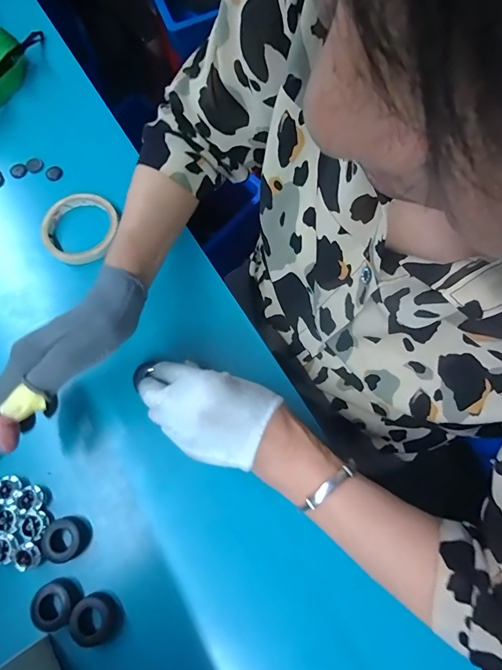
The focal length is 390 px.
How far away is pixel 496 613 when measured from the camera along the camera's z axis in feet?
0.85

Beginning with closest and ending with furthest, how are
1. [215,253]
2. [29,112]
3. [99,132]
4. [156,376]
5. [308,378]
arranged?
1. [156,376]
2. [308,378]
3. [29,112]
4. [99,132]
5. [215,253]

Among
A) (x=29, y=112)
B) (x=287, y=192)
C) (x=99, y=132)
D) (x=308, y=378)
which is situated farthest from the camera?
(x=99, y=132)

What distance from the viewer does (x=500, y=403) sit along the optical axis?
0.827 ft

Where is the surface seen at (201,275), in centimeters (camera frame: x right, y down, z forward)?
(-5.8, -6.9, 45.0)

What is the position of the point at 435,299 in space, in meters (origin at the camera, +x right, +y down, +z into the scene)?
(0.110, -0.021, 0.231)

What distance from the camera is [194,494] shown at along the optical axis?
1.259ft

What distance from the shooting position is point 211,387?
32.1cm

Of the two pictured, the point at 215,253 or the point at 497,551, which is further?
the point at 215,253

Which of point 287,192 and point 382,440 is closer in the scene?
point 287,192

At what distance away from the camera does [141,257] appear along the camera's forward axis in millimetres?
356

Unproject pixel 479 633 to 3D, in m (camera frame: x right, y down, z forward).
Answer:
(0.156, 0.204, 0.266)

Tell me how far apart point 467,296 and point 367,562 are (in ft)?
0.76

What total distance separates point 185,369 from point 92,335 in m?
0.08

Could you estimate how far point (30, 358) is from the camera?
31.1 centimetres

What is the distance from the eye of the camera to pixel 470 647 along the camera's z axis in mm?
271

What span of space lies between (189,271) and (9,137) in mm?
366

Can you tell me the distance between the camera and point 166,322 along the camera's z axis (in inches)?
17.56

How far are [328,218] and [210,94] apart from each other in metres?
0.16

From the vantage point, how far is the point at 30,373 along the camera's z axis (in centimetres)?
30.7

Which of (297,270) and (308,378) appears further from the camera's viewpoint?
(308,378)

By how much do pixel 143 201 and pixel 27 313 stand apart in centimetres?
20.2

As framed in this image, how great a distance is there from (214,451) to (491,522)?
217 millimetres
